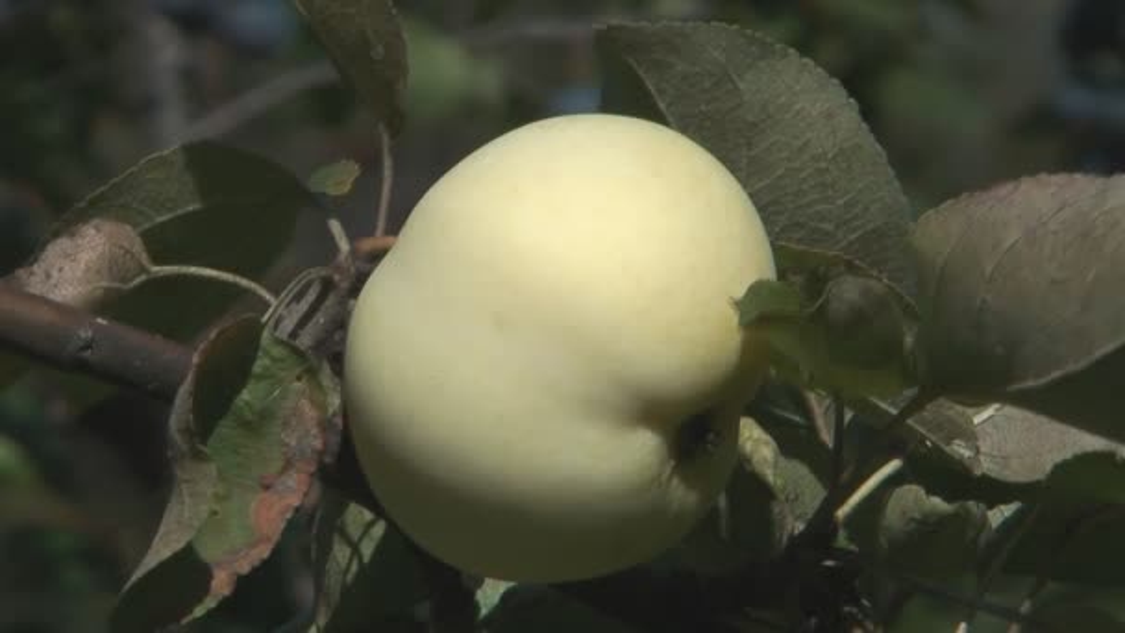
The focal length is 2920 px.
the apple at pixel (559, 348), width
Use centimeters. 7.0 cm
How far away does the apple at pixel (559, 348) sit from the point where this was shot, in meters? 0.417 m, roughly.
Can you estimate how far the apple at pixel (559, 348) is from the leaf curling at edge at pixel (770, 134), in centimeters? Best guess: 7.2 cm.
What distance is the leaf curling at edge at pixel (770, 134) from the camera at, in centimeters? About 47.1 cm from the camera.
